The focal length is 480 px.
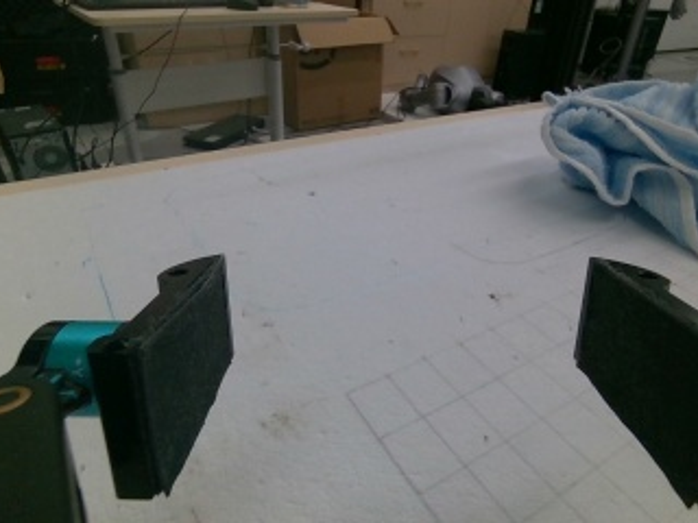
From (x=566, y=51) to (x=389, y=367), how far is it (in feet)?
9.363

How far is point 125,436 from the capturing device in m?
0.067

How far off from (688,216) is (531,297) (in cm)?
13.0

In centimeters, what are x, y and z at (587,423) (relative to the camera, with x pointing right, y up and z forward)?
(9.1, -6.2, 17.7)

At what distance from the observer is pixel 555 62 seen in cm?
259.9

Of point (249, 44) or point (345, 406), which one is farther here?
point (249, 44)

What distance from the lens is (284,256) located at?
0.888 feet

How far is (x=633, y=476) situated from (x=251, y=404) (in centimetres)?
13.8

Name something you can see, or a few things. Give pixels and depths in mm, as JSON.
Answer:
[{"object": "white piped hem", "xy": [603, 190], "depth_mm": 304}]

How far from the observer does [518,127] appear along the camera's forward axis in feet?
1.628

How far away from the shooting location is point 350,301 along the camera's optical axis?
23.6cm

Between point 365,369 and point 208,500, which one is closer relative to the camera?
point 208,500

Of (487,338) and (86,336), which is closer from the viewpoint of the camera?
(86,336)

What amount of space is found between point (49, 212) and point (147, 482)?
0.294 m

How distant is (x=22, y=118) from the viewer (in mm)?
1366

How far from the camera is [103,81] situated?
203.4cm

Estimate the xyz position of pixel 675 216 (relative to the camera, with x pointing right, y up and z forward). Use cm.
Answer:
(20.5, 2.8, 29.1)

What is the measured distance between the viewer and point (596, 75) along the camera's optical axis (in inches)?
126.05
